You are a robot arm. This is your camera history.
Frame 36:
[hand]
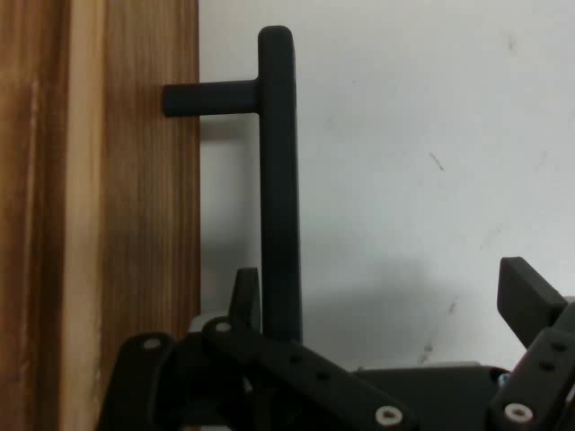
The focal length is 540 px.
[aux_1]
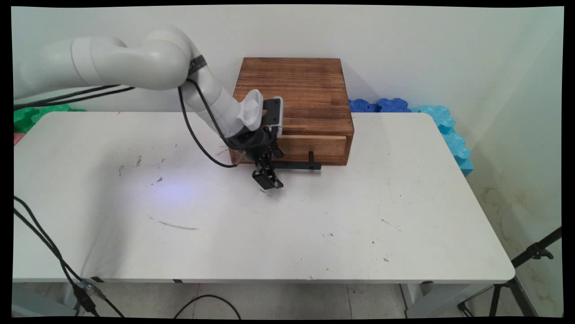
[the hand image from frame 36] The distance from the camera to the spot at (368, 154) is 0.275 m.
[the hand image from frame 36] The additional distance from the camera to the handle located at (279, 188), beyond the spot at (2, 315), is 0.061 m.
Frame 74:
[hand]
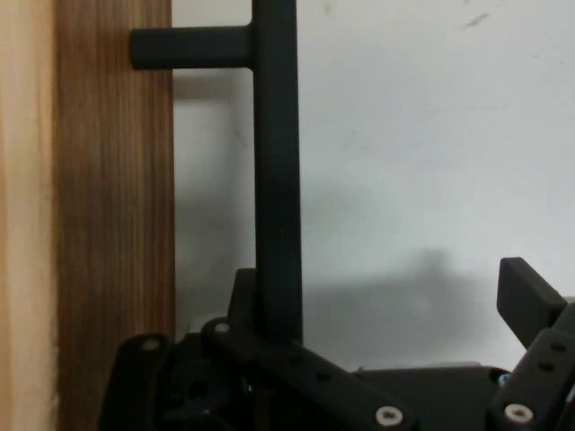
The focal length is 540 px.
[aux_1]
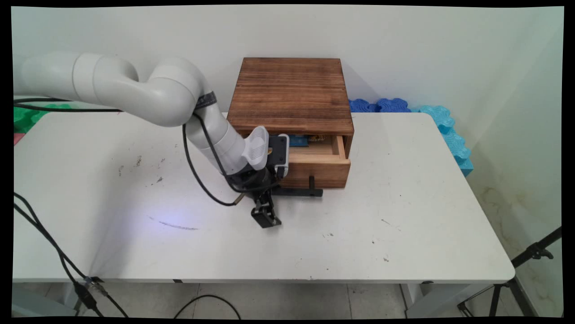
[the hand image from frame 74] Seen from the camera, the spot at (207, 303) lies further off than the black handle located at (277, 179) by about 0.085 m.
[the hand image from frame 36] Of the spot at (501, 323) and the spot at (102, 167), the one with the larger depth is the spot at (501, 323).
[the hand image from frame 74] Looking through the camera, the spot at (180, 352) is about 0.138 m away.
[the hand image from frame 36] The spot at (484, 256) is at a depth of 0.260 m.
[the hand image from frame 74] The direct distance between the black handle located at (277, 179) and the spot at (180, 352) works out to 0.053 m.
